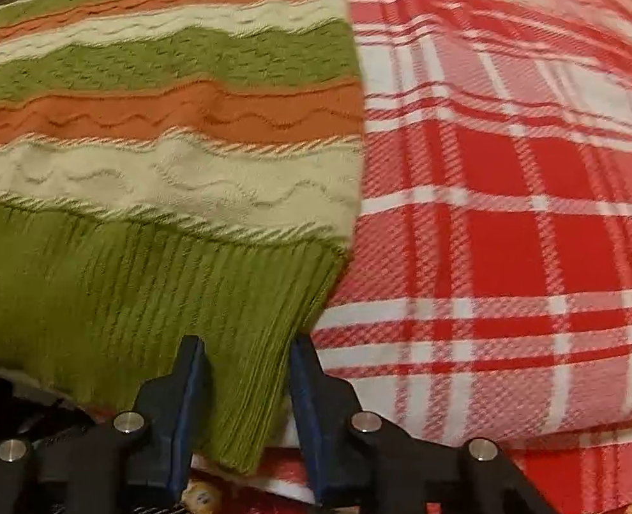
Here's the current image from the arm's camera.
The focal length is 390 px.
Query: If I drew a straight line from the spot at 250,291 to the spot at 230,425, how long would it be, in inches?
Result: Close to 1.7 in.
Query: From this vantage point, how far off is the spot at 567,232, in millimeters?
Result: Maybe 133 mm.
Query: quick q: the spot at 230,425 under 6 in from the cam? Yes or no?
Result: yes
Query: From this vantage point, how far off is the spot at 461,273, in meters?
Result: I'd estimate 0.126 m.
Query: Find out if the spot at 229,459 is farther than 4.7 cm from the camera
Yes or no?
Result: yes
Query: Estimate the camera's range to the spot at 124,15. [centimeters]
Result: Somewhere near 20.6 cm.
